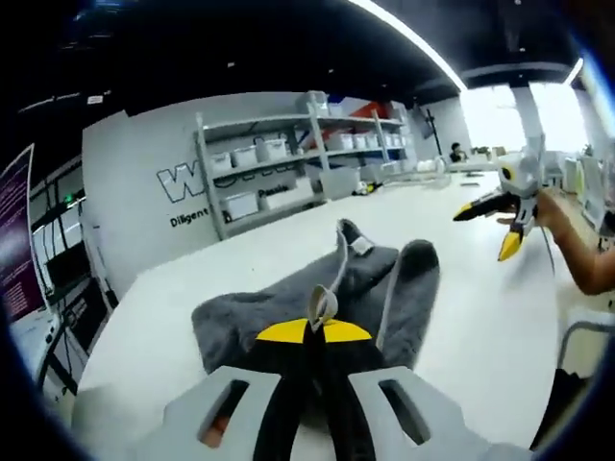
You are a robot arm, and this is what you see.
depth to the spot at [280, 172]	3025 millimeters
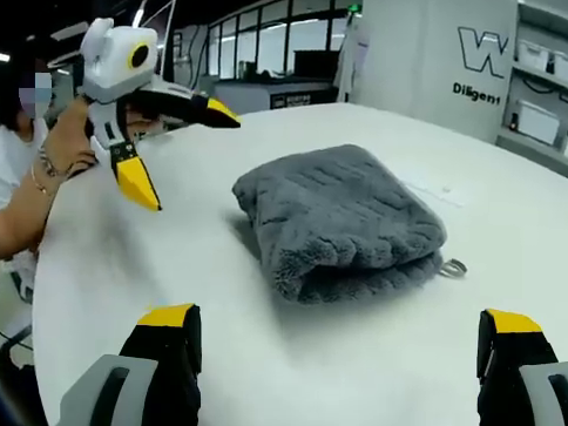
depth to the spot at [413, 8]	1645 millimeters
